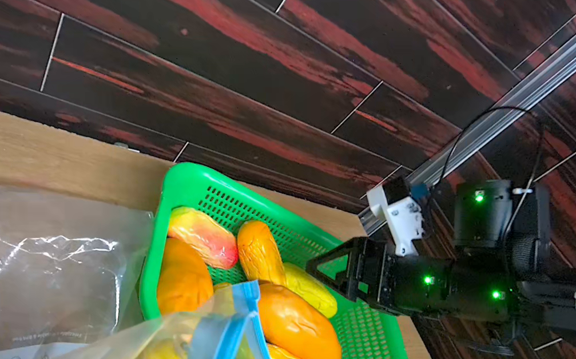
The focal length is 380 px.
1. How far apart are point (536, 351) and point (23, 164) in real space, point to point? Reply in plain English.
Around 82.8 cm, point to point.
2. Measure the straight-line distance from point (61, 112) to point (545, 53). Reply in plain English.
78.2 cm
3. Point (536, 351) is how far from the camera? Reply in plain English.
Looks like 70.2 cm.
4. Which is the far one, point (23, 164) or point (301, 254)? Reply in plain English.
The farther one is point (301, 254).
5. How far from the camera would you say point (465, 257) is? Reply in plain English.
Around 40.5 cm.
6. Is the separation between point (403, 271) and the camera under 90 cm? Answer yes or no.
Yes.
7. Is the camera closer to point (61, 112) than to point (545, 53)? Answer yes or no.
Yes.
